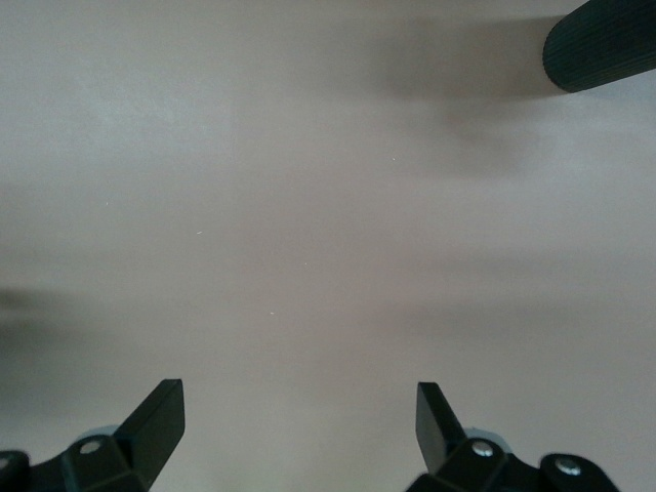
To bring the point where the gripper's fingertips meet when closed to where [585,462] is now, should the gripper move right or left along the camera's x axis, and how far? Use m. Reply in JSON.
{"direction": "right", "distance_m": 0.074}

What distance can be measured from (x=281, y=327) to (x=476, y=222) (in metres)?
0.315

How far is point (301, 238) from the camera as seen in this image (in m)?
0.554

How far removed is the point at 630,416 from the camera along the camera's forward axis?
2.006 feet

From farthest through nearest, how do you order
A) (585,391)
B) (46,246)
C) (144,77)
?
(585,391), (46,246), (144,77)

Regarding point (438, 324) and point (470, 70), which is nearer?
point (470, 70)

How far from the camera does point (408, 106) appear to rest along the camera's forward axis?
1.711 feet

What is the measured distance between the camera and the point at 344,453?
0.620m

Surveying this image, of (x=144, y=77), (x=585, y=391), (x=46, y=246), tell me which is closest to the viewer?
(x=144, y=77)

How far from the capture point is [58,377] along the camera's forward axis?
1.944ft

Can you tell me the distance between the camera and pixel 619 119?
52.7cm

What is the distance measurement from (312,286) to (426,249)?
0.170 meters

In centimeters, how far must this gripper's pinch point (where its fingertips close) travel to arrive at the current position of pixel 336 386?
46.0

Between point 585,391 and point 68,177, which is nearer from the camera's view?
point 68,177

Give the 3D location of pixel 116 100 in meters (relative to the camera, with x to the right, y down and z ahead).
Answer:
(-0.282, -0.193, 0.517)

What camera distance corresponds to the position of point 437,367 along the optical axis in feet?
1.944

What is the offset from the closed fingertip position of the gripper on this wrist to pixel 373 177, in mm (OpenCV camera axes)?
(69, -154, 375)

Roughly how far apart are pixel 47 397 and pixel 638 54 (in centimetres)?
86.4

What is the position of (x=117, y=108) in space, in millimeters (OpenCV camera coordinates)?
(-281, -184, 519)

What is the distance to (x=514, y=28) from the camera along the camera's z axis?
0.504 meters

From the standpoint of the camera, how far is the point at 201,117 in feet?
1.713

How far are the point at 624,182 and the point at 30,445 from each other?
964 millimetres

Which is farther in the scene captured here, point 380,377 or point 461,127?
point 380,377

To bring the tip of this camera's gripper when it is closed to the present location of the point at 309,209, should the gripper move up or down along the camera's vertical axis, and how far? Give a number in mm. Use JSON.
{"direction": "up", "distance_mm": 112}

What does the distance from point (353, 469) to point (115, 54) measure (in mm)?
689

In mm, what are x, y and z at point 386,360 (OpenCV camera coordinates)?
(84, 168, 590)

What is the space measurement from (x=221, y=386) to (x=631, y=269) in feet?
2.054
